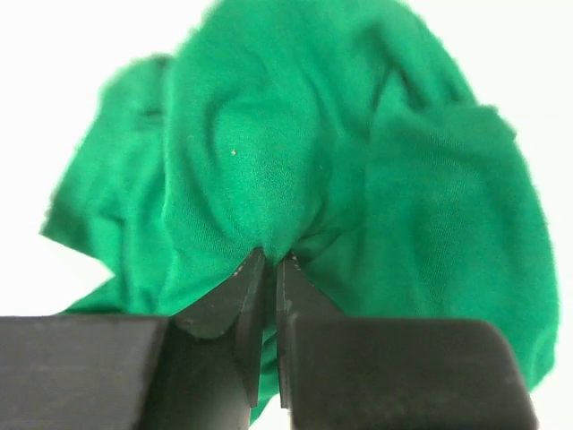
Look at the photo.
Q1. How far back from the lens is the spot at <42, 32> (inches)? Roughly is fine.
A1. Approximately 7 in

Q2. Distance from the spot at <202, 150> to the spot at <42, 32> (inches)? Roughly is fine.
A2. Approximately 5 in

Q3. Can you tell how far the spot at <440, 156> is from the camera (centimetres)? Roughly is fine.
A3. Approximately 14 cm

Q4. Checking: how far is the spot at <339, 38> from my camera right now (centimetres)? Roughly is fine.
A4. Approximately 14 cm

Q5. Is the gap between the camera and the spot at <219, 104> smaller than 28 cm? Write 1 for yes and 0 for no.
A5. 1

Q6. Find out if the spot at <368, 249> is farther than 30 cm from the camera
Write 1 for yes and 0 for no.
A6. 0

